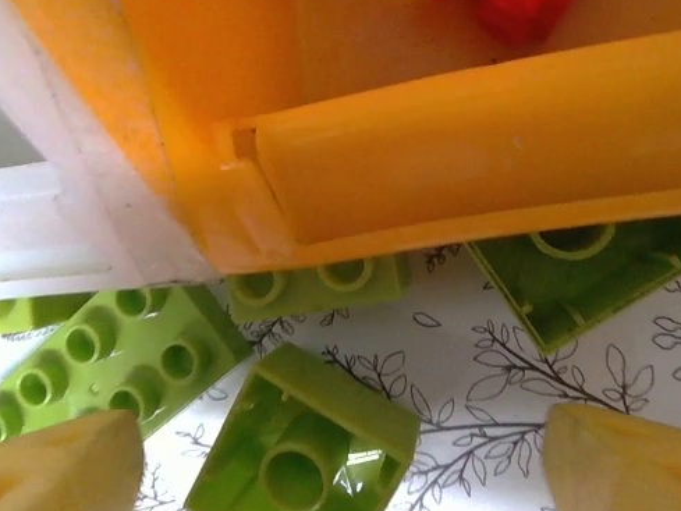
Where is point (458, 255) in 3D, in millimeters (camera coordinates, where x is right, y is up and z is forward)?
(24, 0, 109)

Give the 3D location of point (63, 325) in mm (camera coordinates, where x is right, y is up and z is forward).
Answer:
(-63, -16, 123)

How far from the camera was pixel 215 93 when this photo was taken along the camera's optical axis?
0.066m

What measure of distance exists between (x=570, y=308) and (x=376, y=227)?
0.034 metres

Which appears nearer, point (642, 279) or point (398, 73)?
point (642, 279)

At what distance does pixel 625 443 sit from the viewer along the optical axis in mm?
76

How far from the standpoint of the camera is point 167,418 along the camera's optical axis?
116 millimetres

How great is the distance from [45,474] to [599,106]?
0.268 ft

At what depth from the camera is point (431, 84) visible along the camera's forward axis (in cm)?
6.3

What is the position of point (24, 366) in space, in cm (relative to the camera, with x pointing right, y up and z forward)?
(-7.2, -2.5, 12.4)

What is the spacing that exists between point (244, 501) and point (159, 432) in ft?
0.114

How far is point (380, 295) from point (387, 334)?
0.022 metres

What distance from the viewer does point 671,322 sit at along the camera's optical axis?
0.333 ft

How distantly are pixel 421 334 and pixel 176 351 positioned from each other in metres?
0.051

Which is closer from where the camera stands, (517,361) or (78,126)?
(78,126)

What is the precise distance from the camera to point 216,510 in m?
0.102

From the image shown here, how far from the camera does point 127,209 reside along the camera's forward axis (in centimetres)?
7.3

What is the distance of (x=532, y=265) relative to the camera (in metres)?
0.086

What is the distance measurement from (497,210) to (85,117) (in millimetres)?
52

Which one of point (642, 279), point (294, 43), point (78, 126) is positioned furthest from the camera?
point (294, 43)

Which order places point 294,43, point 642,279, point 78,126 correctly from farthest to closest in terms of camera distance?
point 294,43
point 642,279
point 78,126

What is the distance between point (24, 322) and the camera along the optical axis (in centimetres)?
11.3
